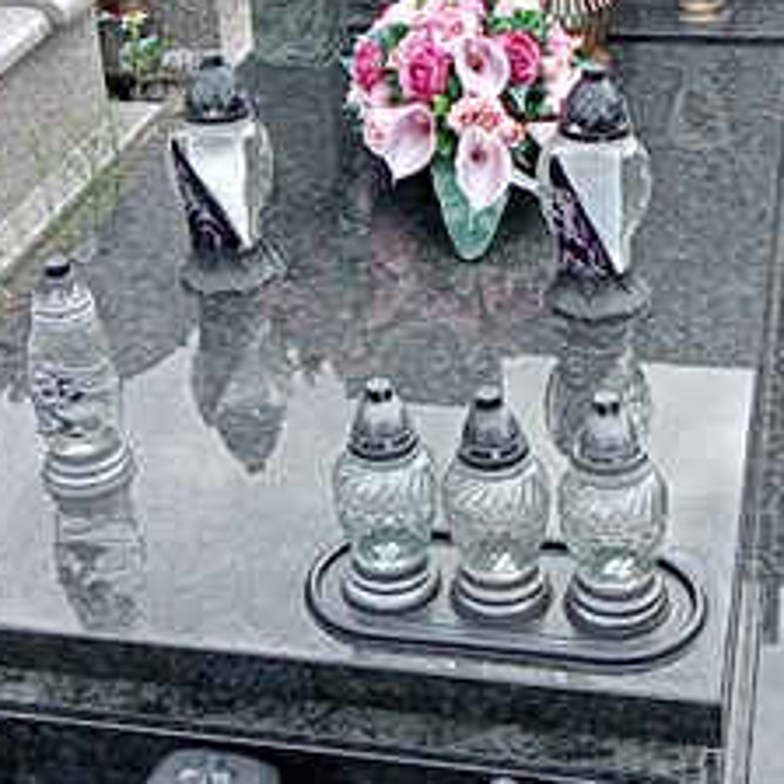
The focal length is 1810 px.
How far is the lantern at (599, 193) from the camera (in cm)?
233.3
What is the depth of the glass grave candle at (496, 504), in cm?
177.0
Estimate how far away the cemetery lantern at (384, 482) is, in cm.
180.1
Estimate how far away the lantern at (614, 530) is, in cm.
152.4
